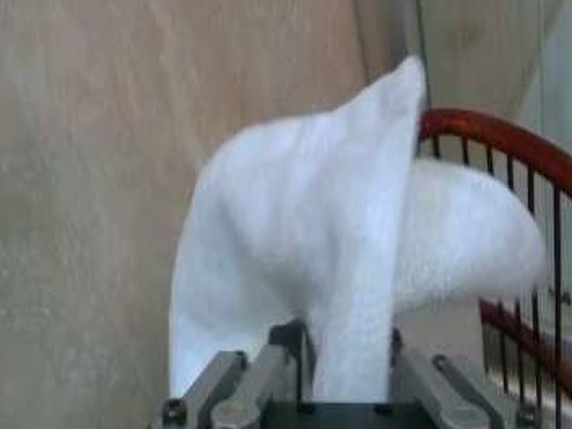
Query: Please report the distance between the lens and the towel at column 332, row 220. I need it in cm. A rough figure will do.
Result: 19 cm.
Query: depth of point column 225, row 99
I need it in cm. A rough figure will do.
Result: 30 cm.
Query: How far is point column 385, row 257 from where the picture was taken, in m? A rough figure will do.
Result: 0.18 m.
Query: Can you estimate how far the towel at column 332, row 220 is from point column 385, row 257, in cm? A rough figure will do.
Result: 2 cm.
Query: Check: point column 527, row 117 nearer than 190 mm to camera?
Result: No.
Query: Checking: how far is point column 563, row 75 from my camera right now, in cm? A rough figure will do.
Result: 36 cm.
